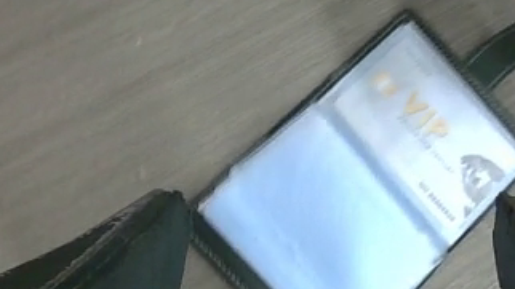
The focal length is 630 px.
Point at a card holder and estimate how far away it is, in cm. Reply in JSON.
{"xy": [336, 216], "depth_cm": 29.2}
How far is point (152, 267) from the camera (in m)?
0.123
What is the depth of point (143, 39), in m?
0.293
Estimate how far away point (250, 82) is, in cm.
30.0
